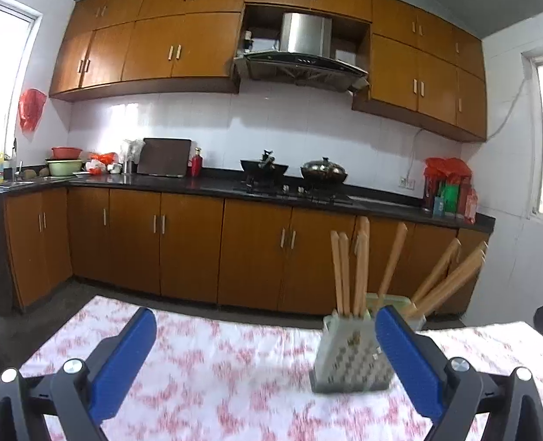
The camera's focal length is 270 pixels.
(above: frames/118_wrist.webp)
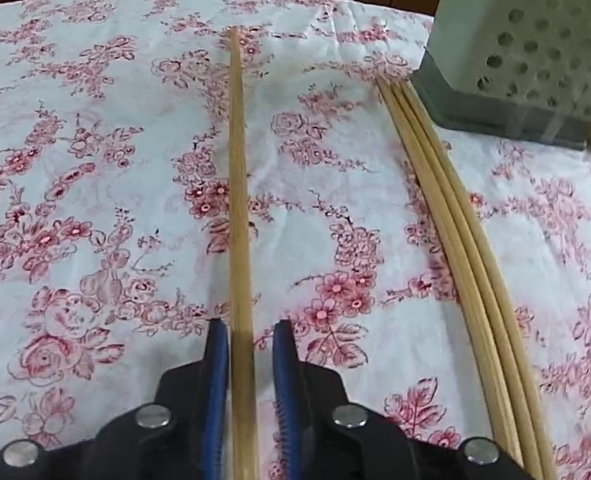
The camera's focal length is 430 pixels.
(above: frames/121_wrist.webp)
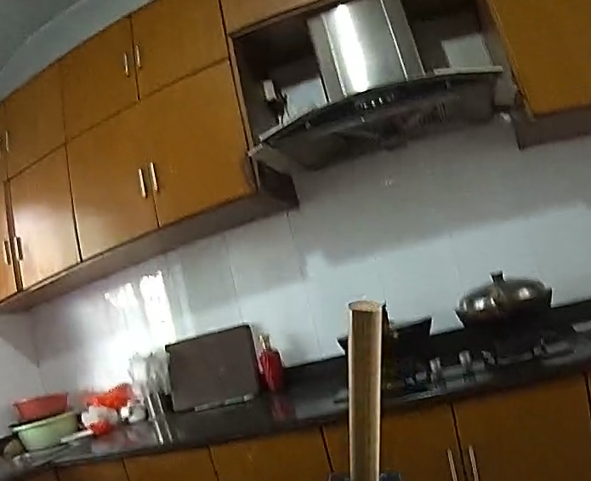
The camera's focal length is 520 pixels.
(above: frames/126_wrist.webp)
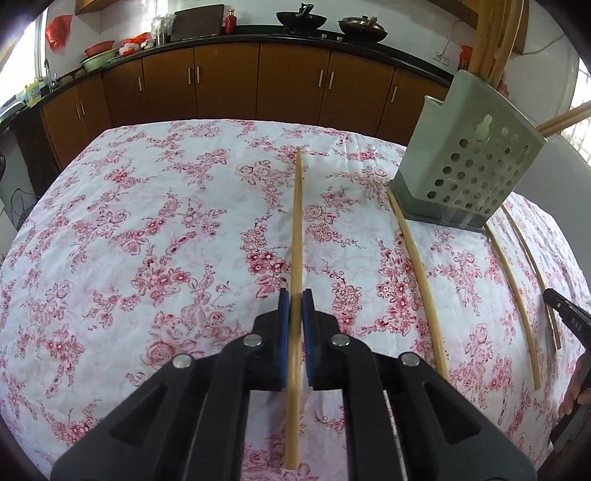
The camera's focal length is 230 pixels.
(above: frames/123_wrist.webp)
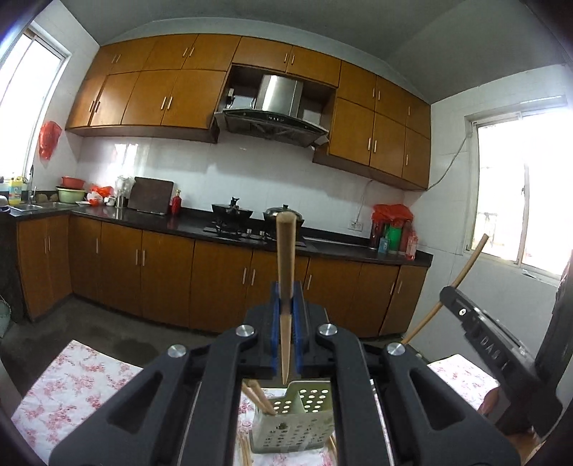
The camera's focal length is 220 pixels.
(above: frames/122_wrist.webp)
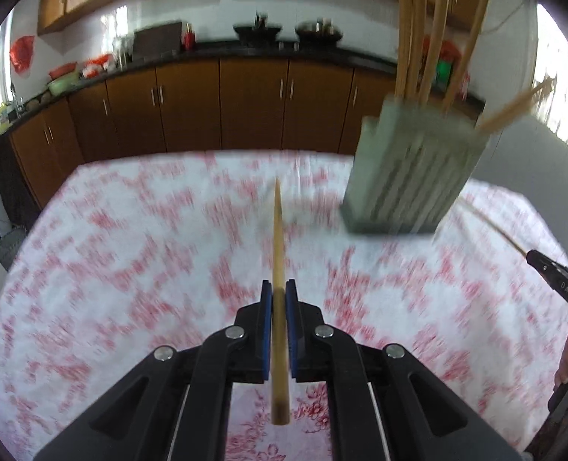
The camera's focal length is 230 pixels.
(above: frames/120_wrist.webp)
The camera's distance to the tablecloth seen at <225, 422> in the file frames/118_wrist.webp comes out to 0.26 m.
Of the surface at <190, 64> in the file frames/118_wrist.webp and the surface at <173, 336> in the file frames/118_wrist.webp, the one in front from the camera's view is the surface at <173, 336> in the file frames/118_wrist.webp.
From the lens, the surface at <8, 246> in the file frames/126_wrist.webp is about 2.19 m away.
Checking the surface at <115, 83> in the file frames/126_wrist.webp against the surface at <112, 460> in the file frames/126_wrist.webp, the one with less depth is the surface at <112, 460> in the file frames/126_wrist.webp.
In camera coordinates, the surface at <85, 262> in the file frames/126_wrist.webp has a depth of 2.04 m.
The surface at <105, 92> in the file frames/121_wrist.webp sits 0.20 m from the camera.
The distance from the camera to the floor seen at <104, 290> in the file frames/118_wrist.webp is 1.60 m.
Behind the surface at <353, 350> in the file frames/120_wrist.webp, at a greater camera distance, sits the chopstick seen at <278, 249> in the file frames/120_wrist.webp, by 0.08 m.
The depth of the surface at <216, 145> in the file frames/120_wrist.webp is 1.35 m.
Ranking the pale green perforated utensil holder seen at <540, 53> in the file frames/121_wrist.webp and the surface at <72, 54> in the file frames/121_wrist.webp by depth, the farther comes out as the surface at <72, 54> in the file frames/121_wrist.webp.
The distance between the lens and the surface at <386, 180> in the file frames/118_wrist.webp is 2.04 m.
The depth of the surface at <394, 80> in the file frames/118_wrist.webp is 1.54 m.
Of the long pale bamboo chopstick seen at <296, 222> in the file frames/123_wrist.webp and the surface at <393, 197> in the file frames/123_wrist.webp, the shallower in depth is the long pale bamboo chopstick seen at <296, 222> in the file frames/123_wrist.webp.
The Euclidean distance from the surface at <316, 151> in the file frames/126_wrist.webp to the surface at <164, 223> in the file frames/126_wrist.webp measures 0.61 m.
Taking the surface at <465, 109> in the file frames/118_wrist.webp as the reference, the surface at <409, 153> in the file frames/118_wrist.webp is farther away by 0.44 m.
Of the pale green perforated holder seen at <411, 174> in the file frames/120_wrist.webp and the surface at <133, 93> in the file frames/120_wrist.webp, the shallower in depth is the pale green perforated holder seen at <411, 174> in the file frames/120_wrist.webp.
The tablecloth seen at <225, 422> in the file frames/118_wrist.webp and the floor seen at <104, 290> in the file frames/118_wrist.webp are 1.78 m apart.
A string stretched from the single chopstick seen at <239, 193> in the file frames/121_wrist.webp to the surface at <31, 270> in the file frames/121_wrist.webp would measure 0.09 m.
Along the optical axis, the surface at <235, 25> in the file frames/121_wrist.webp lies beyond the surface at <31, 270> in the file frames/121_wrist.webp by 0.13 m.
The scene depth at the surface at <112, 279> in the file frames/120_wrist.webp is 0.17 m.
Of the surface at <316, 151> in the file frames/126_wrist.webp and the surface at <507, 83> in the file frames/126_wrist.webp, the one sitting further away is the surface at <316, 151> in the file frames/126_wrist.webp.
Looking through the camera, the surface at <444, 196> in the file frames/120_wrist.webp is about 0.21 m away.
